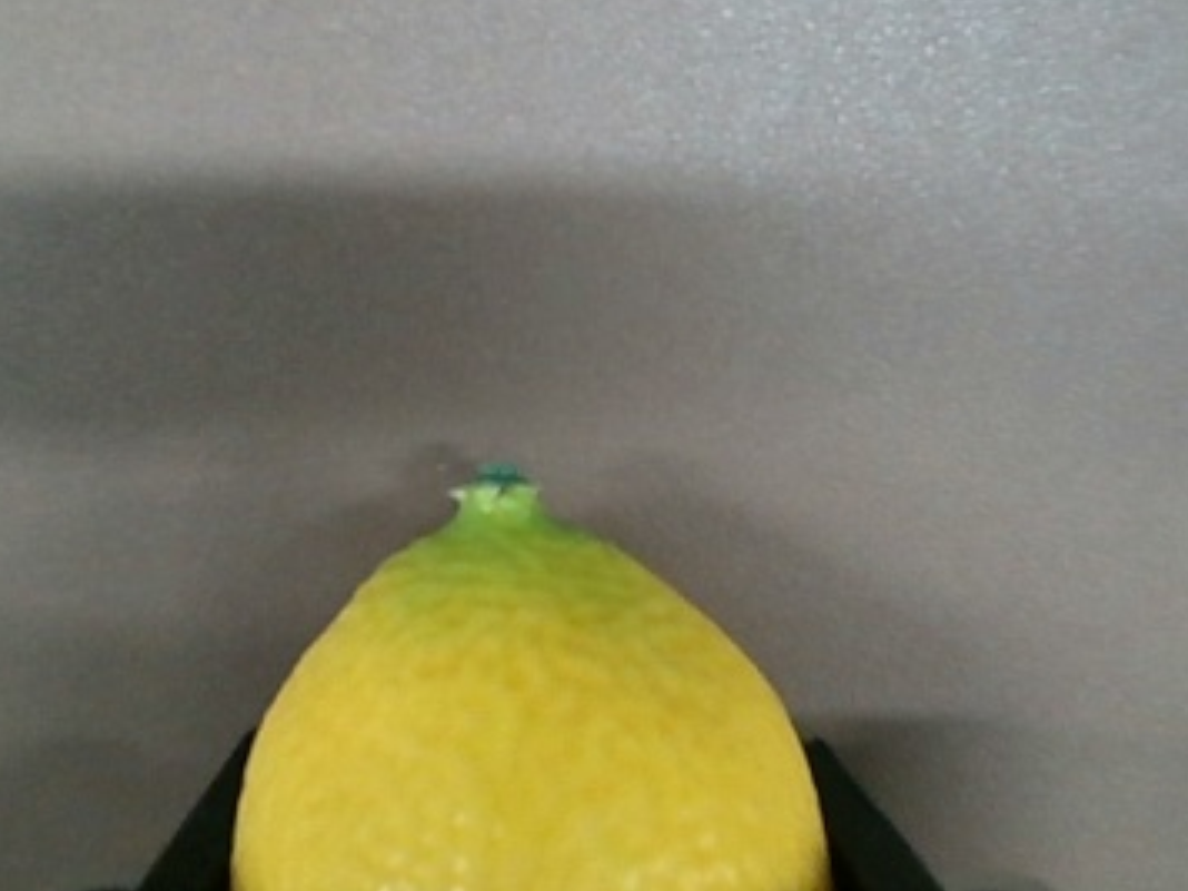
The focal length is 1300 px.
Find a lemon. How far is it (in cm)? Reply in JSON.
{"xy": [532, 872], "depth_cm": 10.5}
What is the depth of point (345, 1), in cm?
14.6
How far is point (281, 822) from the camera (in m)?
0.113
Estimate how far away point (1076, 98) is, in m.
0.148
